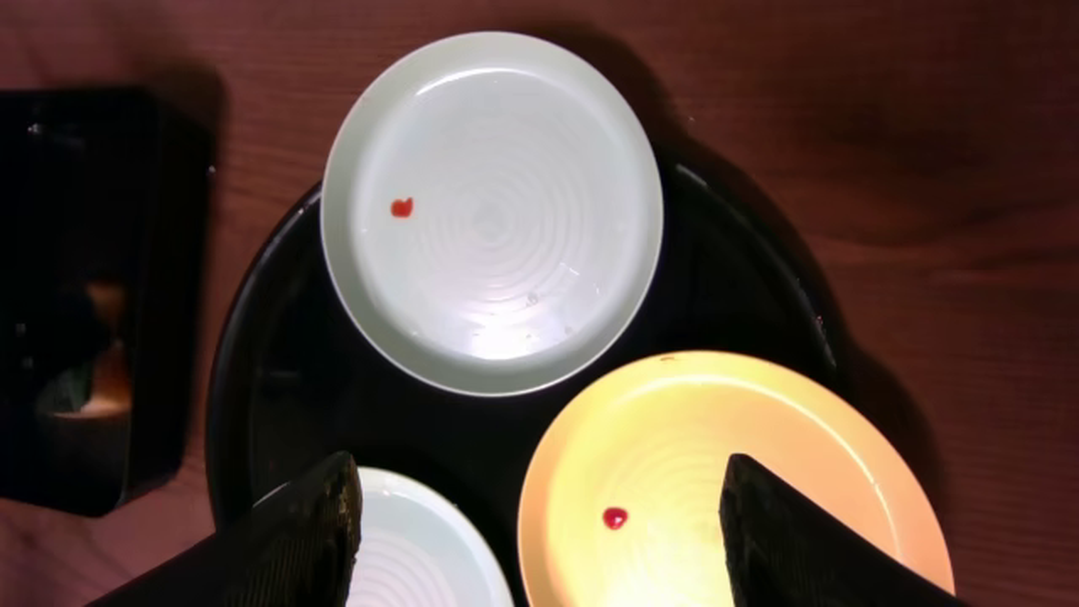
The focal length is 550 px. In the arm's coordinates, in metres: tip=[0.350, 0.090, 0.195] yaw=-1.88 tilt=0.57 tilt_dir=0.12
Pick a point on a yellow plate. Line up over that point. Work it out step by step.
Yellow plate: pixel (708, 472)
Spot straight below the gripper: (629, 401)
Offset right in the picture ≈ 0.038 m
Offset up in the picture ≈ -0.035 m
Picture right, in the arm's axes = (cos(yaw), sin(yaw)) = (cos(-1.88), sin(-1.88)) = (-0.304, -0.953)
Picture up, in the arm's axes = (-sin(yaw), cos(yaw)) = (0.953, -0.304)
Move = offset right × picture right + offset up × picture up = 0.038 × (-0.304, -0.953) + (-0.035) × (0.953, -0.304) = (-0.045, -0.026) m
Goal = tip + move = (0.350, 0.090) + (-0.045, -0.026) = (0.305, 0.064) m
Distance to move = √((-0.045)² + (-0.026)²) = 0.052 m
Lined up already (within 0.02 m)? 0.052 ≥ 0.02, so no
